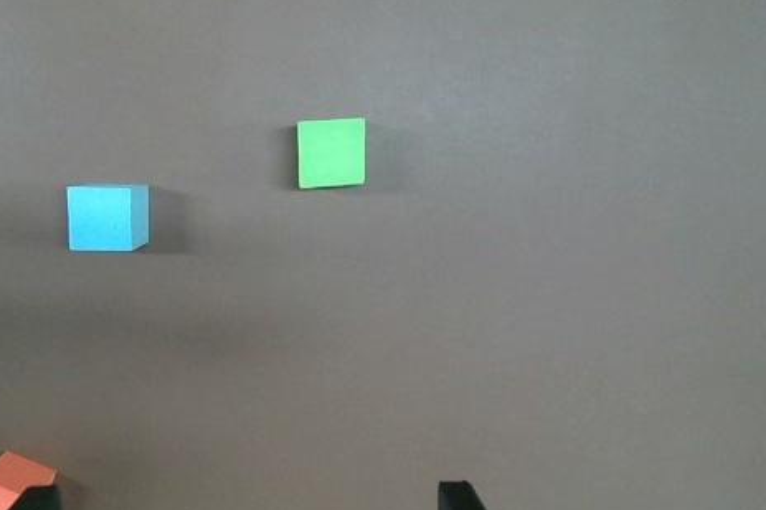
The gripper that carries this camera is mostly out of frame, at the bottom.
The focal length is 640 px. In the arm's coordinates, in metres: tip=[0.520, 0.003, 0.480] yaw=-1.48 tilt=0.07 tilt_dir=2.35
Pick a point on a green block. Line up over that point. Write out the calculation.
Green block: pixel (329, 144)
Going straight down, the gripper lands at: (305, 240)
Error right in the picture: about 0.024 m
Error up in the picture: about 0.094 m
Picture right, in the arm's axes = (cos(yaw), sin(yaw)) = (cos(-1.48), sin(-1.48)) = (0.091, -0.996)
Picture up, in the arm's axes = (-sin(yaw), cos(yaw)) = (0.996, 0.091)
Move = error right * picture right + error up * picture up = 0.024 * (0.091, -0.996) + 0.094 * (0.996, 0.091) = (0.096, -0.015) m
New position = tip + move = (0.520, 0.003) + (0.096, -0.015) = (0.616, -0.012) m
Distance to move = sqrt(0.096^2 + (-0.015)^2) = 0.097 m
Already lined up (within 0.02 m)? 0.097 >= 0.02, so no
